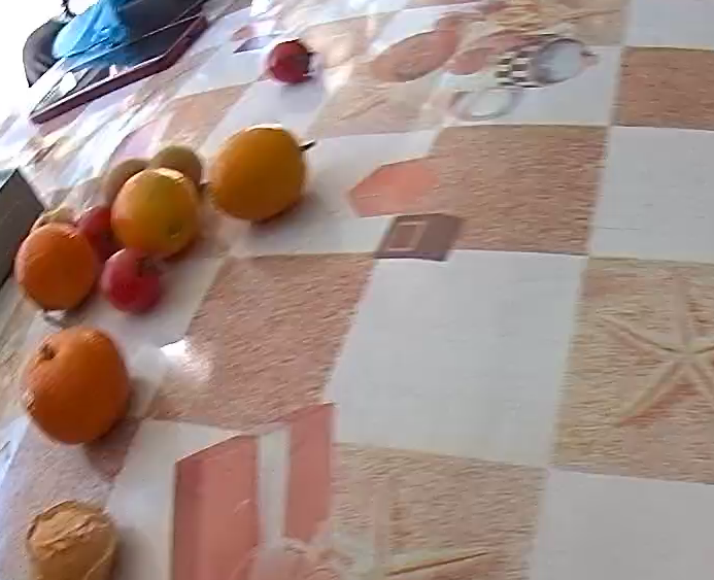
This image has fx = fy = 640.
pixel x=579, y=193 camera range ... 19 centimeters
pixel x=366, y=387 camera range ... 17 centimeters
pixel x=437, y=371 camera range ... 16 centimeters
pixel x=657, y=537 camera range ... 11 centimeters
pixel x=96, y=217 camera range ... 26 centimeters
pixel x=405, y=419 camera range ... 15 centimeters
